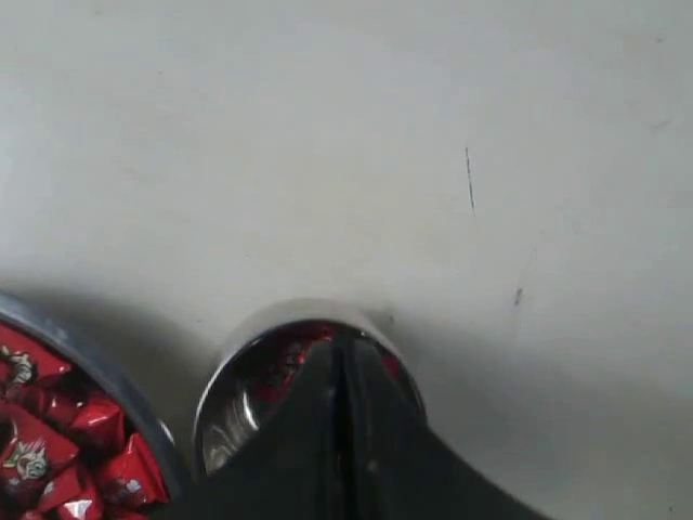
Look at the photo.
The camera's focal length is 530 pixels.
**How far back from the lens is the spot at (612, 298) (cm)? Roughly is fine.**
about 24 cm

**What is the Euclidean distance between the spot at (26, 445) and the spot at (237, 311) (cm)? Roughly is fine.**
about 9 cm

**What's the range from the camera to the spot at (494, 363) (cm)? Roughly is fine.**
about 24 cm

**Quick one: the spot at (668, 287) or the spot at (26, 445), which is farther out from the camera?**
the spot at (668, 287)

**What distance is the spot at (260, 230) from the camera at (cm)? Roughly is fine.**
about 23 cm

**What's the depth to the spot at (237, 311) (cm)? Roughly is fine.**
about 23 cm

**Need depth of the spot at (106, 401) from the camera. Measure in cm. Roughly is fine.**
about 21 cm

